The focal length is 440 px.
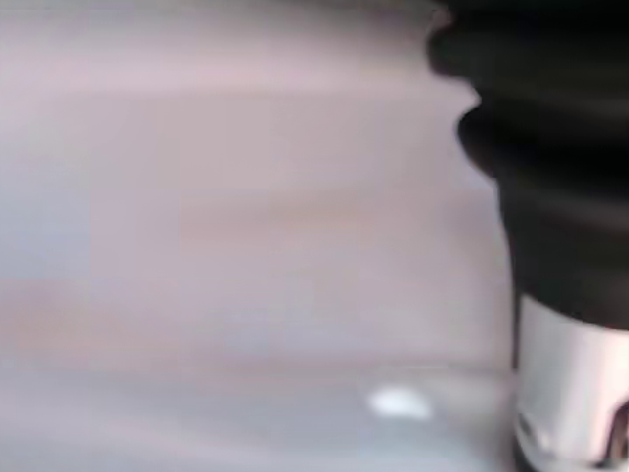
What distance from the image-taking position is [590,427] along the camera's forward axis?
181 millimetres

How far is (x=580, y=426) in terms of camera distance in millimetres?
182

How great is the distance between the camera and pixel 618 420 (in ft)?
0.593

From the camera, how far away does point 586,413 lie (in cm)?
17.7
